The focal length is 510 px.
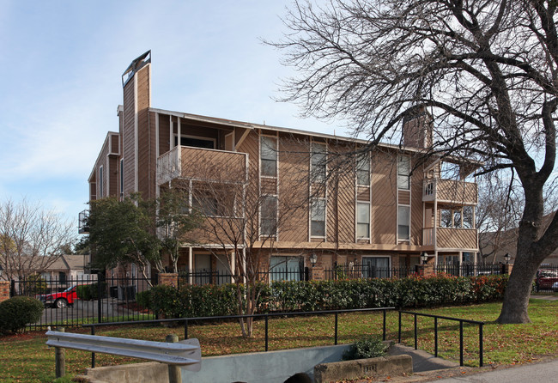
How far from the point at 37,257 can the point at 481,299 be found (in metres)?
23.1

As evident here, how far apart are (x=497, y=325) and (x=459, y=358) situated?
4293mm

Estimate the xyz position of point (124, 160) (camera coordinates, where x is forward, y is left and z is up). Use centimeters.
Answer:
(2570, 784, 159)

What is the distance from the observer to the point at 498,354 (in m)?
9.72

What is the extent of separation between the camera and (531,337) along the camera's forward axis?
448 inches

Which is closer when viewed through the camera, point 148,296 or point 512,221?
point 148,296

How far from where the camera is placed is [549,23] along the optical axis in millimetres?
11500

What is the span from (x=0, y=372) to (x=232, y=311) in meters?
7.18

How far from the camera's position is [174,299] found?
46.4 ft

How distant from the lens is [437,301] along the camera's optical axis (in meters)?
18.8

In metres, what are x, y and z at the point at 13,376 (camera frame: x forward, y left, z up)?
(8.10, 4.26, -2.97)

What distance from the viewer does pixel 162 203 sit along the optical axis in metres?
18.7

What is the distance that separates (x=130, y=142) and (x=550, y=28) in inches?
741

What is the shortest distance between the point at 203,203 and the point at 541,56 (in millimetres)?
9263

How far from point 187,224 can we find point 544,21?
12.1 meters

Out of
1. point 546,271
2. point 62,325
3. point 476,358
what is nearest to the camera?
point 476,358

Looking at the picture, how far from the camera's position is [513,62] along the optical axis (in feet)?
39.2

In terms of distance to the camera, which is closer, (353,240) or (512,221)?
(512,221)

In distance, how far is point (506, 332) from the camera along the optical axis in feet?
39.1

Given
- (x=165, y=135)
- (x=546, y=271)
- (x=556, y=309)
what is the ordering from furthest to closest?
(x=546, y=271) → (x=165, y=135) → (x=556, y=309)

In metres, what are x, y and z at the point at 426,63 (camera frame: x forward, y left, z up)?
(11.09, -3.23, 2.80)

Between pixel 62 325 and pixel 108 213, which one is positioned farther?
pixel 108 213

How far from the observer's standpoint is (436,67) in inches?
443
